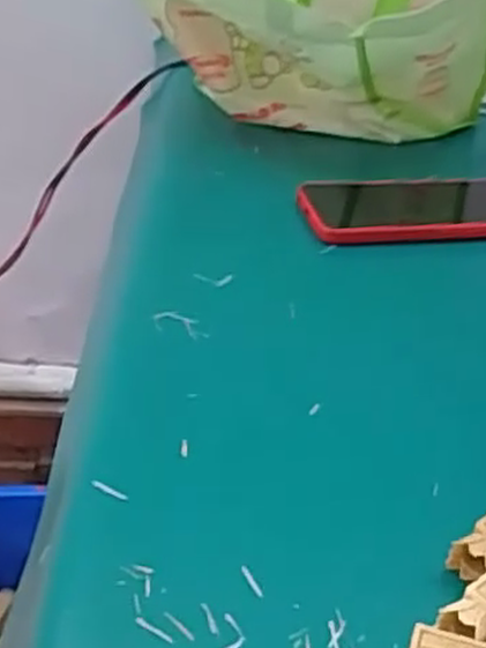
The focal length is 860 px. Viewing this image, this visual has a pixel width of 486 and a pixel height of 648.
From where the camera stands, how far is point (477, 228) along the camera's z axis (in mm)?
629

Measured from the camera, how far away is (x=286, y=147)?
0.763m

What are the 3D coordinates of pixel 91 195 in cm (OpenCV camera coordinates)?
(-19.9, -16.9, 121.6)

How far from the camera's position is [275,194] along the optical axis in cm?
66.4

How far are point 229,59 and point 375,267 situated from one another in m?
0.265

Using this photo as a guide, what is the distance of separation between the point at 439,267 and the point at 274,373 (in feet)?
0.615

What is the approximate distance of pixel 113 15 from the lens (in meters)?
0.970

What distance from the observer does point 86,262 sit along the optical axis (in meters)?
1.241

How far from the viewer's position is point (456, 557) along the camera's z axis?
352mm

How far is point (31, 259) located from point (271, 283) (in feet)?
2.434

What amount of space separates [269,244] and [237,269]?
0.042 m

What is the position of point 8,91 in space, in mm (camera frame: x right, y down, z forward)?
(-272, -271, 1095)

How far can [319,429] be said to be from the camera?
0.446 meters

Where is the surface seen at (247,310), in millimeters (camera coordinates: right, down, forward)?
(4, -7, 522)

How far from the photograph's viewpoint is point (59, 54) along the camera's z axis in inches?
40.75

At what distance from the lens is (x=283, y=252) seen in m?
0.581

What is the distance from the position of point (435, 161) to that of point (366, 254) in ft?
0.733
